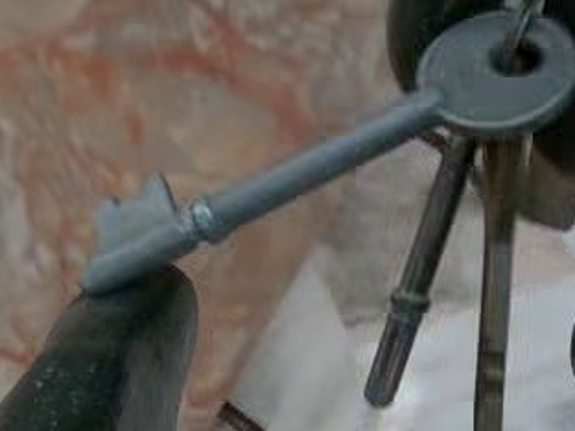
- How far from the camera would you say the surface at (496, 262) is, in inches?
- 3.9 in.
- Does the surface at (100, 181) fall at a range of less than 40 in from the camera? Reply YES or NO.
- YES.
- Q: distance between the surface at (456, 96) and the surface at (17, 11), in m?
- Roughly 0.510 m.
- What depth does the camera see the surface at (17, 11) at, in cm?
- 54.0 cm from the camera.
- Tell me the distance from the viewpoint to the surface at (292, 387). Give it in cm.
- That's 99.5 cm.
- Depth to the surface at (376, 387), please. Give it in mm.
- It's 121 mm away.
